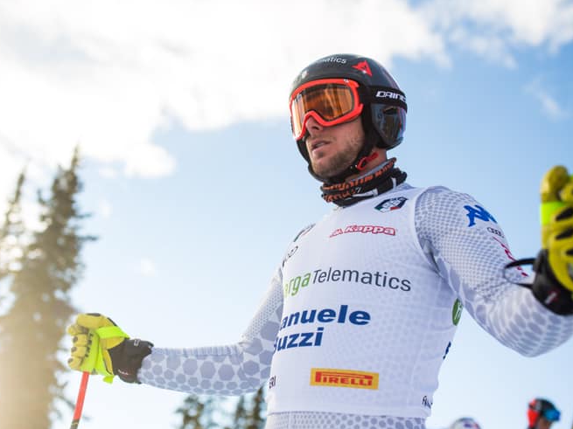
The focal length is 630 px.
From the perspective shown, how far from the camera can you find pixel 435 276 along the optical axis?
3.14 m

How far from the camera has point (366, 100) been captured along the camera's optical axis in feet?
12.9

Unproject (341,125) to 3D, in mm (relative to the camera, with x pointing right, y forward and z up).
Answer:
(336, 3874, 549)

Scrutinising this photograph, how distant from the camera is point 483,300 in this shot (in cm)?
272

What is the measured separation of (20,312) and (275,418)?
26445mm

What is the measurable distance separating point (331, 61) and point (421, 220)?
1453 mm

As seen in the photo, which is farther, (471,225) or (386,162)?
(386,162)

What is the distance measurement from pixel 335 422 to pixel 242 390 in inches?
50.5

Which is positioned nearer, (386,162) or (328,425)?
(328,425)

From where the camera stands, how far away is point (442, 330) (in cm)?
316

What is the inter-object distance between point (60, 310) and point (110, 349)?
84.9ft

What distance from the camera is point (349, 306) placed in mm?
3093

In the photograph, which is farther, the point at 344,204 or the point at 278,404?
the point at 344,204

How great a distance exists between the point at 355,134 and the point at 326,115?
0.71 ft

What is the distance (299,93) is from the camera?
4103mm

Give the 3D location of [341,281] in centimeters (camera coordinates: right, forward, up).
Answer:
(28, 319, -34)

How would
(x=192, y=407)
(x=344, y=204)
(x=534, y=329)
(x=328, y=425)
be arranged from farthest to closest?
(x=192, y=407)
(x=344, y=204)
(x=328, y=425)
(x=534, y=329)

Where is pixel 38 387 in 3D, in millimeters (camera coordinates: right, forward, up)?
(-10221, 25240, -7160)

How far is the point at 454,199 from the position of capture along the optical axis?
126 inches

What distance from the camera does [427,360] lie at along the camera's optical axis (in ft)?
9.98

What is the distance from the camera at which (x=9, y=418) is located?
24067 mm

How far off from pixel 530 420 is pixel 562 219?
9380mm

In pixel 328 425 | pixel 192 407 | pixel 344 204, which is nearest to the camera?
pixel 328 425
